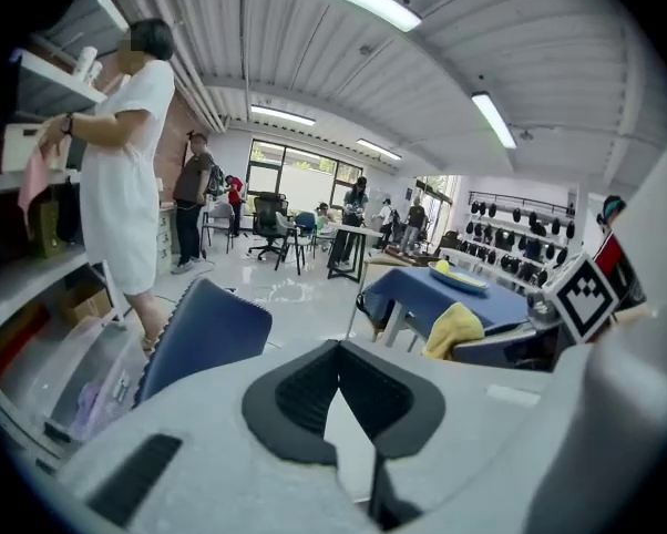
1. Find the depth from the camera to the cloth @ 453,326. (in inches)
It's 7.1 inches away.
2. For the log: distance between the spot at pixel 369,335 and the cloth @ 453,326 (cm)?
Around 138.0 centimetres.
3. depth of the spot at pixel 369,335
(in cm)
It's 143.7 centimetres away.
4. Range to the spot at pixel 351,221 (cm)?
The spot at pixel 351,221 sits about 298.1 centimetres away.
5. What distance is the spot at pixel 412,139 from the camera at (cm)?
Maybe 305.8 centimetres.
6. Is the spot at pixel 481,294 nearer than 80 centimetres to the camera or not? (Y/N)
Y
